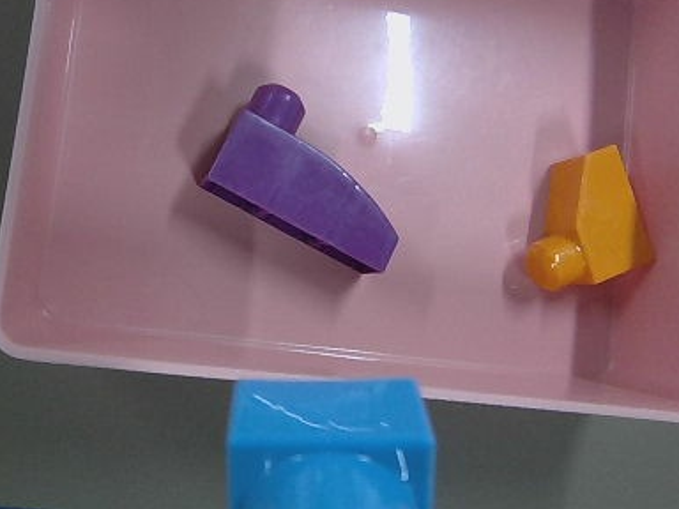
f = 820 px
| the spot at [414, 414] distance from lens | 6.5 in. |
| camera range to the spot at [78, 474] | 14.9 in. |
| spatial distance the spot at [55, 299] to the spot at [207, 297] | 2.8 in. |
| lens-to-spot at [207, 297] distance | 15.6 in. |
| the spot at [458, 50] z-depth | 17.4 in. |
